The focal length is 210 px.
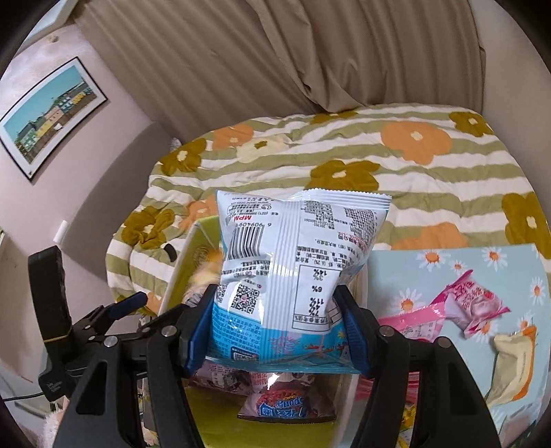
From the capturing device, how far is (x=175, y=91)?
3.408 feet

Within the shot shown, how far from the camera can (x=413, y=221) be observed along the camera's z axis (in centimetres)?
49.0

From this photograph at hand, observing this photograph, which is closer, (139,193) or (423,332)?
(423,332)

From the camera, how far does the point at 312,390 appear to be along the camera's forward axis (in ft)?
0.616

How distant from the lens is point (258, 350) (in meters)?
0.083

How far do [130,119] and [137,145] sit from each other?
237mm

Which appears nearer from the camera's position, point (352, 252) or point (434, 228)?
point (352, 252)

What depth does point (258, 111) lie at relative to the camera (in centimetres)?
116.1

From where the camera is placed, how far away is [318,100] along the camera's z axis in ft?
2.972

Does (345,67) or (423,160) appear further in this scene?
(345,67)

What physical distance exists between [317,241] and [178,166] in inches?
44.88

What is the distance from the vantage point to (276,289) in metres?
0.085

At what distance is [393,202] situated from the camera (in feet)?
1.785

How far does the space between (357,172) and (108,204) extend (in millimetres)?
1247

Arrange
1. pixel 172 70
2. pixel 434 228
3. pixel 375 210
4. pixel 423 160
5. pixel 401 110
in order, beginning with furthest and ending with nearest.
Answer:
pixel 172 70 → pixel 401 110 → pixel 423 160 → pixel 434 228 → pixel 375 210

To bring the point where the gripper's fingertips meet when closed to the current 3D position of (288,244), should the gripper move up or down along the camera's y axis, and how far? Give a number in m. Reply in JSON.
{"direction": "up", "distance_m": 0.032}

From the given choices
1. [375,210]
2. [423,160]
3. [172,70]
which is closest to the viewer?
[375,210]

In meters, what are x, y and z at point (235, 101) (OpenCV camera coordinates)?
(-0.255, -0.832, 1.117)

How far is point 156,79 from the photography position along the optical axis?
37.48 inches

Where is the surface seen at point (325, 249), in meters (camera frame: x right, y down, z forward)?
(0.022, 0.007, 0.092)

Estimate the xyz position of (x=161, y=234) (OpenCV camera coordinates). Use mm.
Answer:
(-525, 2, 869)

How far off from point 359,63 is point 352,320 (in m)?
1.172

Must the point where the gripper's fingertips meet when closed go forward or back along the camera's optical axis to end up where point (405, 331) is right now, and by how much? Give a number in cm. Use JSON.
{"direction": "forward", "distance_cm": 5.6}

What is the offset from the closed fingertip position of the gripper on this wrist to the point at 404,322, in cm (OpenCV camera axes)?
(14.5, 6.4, 6.6)

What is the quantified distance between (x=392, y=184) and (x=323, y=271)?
603mm

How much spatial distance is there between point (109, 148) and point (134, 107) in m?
0.393

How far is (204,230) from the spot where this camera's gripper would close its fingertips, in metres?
0.240
